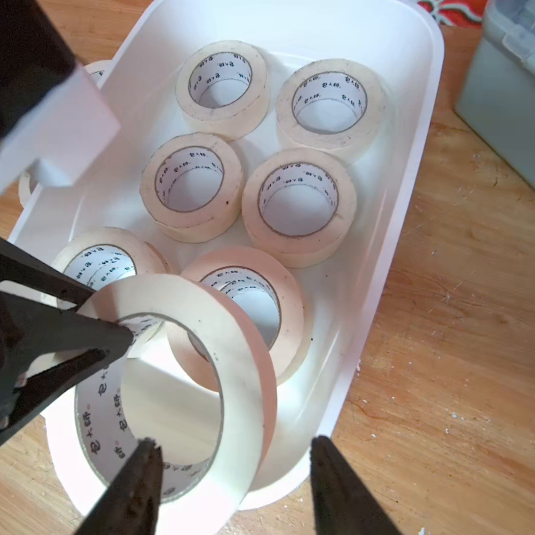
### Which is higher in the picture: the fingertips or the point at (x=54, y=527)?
The fingertips

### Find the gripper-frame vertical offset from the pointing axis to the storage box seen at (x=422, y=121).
7.7 centimetres up

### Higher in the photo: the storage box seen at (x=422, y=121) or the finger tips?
The storage box seen at (x=422, y=121)

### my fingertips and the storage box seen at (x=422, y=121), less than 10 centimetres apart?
Nope

